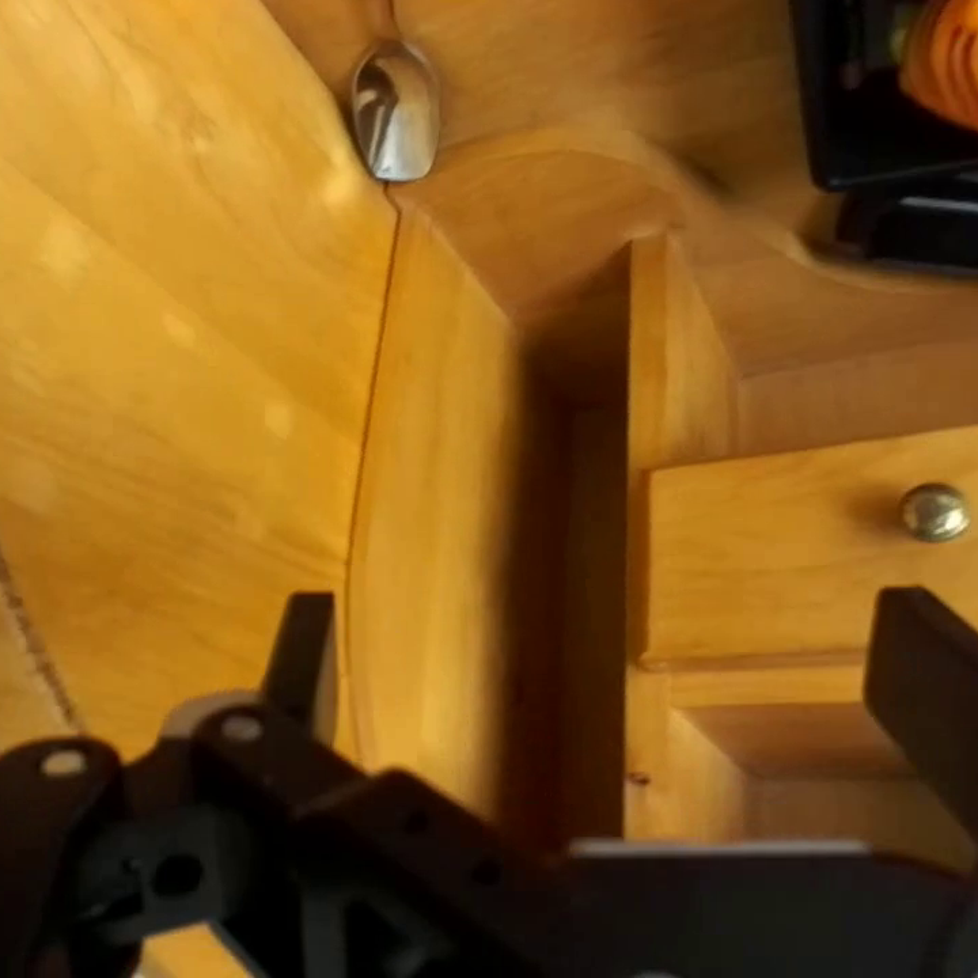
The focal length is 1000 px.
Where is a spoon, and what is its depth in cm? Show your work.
Position in the image: (395, 116)
Edge pixels: (351, 111), (439, 111)
Size in the image = 439 - 351 = 88 px
Real size: about 3.9 cm
Depth = focal length * real size / size in the image = 1000 * 3.9 / 88 = 44.3 cm
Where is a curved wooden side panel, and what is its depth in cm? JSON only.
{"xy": [133, 340], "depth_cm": 32.1}
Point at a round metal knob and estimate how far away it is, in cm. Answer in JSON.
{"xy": [936, 511], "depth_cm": 32.3}
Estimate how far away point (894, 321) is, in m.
0.503
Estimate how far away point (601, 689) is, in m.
0.524
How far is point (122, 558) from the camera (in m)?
0.305
